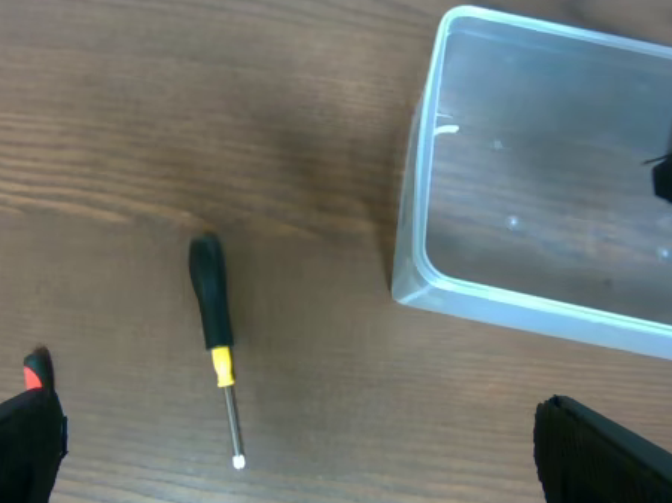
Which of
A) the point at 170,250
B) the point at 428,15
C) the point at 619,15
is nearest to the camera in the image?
the point at 170,250

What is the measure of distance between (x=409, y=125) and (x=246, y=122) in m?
0.13

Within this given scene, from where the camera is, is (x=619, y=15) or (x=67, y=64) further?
(x=619, y=15)

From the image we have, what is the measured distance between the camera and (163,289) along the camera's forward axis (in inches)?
12.69

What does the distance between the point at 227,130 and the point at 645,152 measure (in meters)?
0.34

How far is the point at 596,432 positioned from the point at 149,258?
30.2cm

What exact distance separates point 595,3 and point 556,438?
1.633 ft

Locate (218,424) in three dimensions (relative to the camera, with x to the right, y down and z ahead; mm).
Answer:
(-75, 110, 301)

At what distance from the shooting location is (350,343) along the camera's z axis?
329 millimetres

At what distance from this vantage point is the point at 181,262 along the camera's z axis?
0.33 metres

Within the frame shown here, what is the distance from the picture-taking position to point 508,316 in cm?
29.3

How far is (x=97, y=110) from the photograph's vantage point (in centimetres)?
35.7

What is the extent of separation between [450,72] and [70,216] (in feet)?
0.95

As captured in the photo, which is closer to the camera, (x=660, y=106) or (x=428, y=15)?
(x=660, y=106)

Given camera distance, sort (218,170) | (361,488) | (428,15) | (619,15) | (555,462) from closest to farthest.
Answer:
(555,462)
(361,488)
(218,170)
(428,15)
(619,15)

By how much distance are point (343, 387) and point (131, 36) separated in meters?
0.32

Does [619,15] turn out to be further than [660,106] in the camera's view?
Yes

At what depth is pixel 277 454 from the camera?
0.986 ft

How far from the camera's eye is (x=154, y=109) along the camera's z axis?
0.36 metres

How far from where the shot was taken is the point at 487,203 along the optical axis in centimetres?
37.4

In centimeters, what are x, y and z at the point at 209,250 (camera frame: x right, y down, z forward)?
(-8.6, 0.0, 32.4)

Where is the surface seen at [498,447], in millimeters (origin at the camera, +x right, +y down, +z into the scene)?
(105, 127, 322)

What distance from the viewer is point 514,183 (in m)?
0.38
